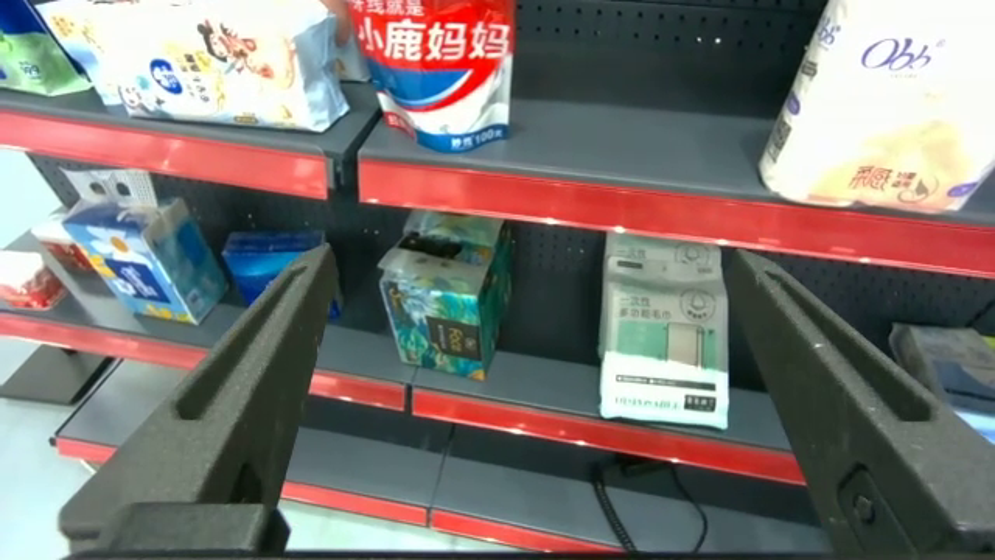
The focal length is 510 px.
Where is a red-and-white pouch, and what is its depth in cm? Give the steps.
Location: (436, 70)
Edges: (370, 76), (512, 76)
Span in pixels = 512 - 370 = 142 px
Real span ≈ 12.7 cm
Depth = focal length · real span / span in pixels = 510 · 12.7 / 142 = 45.6 cm
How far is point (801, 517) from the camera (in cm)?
99.3
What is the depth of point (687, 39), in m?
0.609
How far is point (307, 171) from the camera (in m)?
0.473
